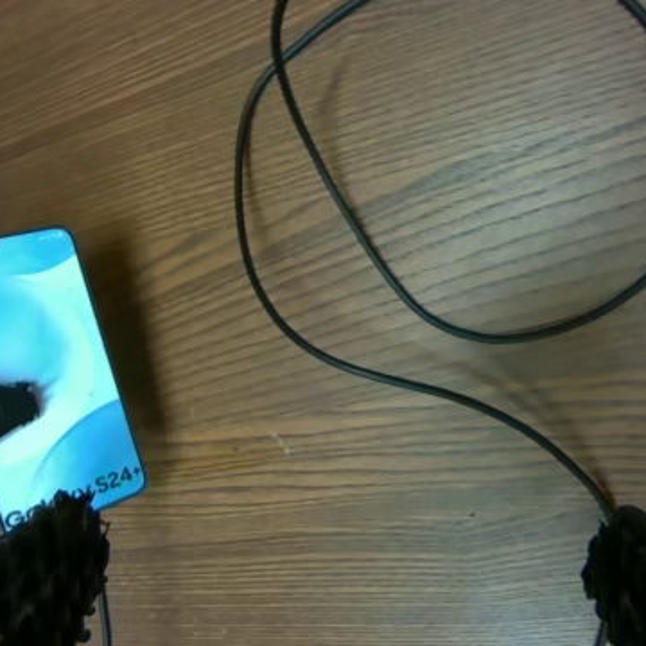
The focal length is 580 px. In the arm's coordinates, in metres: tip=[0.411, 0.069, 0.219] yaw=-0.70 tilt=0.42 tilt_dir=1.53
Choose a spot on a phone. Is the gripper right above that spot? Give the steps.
Phone: pixel (0, 286)
Going straight down, the gripper lands at: (476, 346)
Gap right in the picture: about -0.232 m
Gap up in the picture: about 0.032 m
Picture right, in the arm's axes = (cos(yaw), sin(yaw)) = (cos(-0.70), sin(-0.70)) = (0.765, -0.644)
Picture up, in the arm's axes = (-sin(yaw), cos(yaw)) = (0.644, 0.765)
Move = gap right * picture right + gap up * picture up = -0.232 * (0.765, -0.644) + 0.032 * (0.644, 0.765) = (-0.157, 0.174) m
Goal = tip + move = (0.411, 0.069) + (-0.157, 0.174) = (0.254, 0.243) m
Distance to move = sqrt((-0.157)^2 + 0.174^2) = 0.234 m
Lined up (within 0.02 m)? 0.234 >= 0.02, so no
